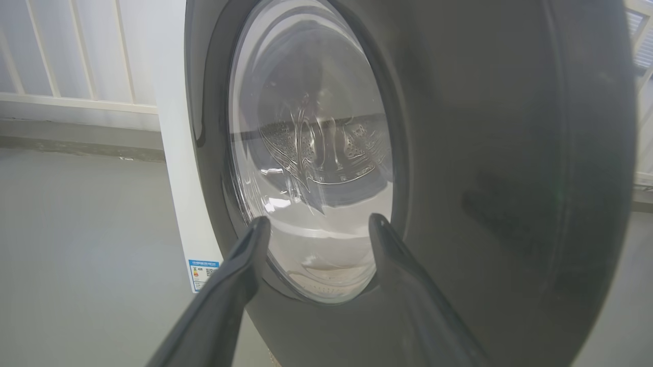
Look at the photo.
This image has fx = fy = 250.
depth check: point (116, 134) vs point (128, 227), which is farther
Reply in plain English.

Point (116, 134) sits farther back.

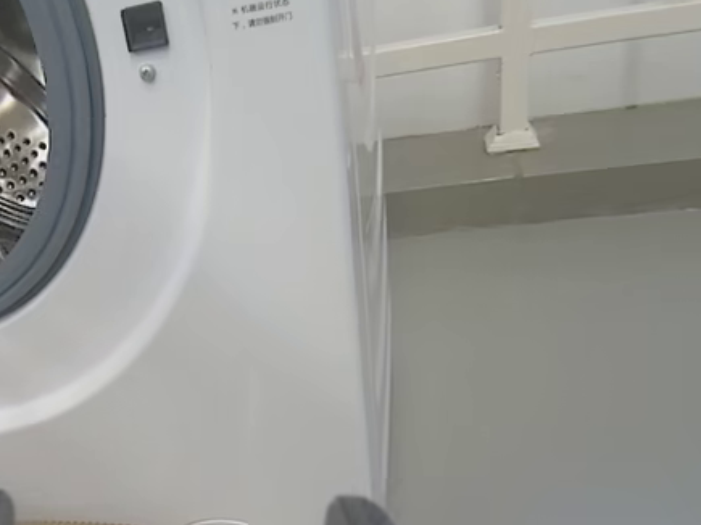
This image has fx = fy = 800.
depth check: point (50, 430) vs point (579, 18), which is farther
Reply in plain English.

Point (579, 18) sits farther back.

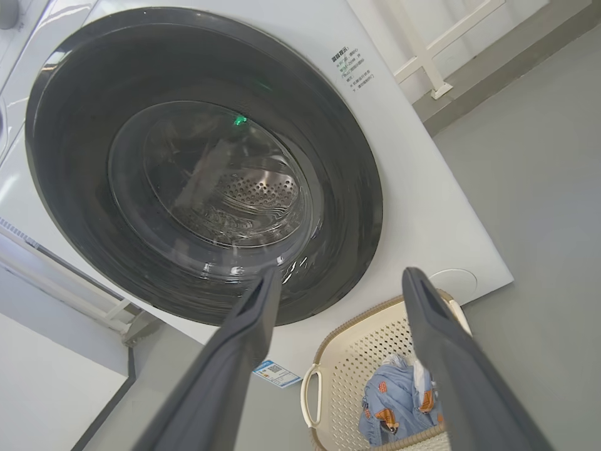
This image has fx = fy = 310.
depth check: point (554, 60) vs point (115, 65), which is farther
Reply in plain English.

Point (554, 60) sits farther back.

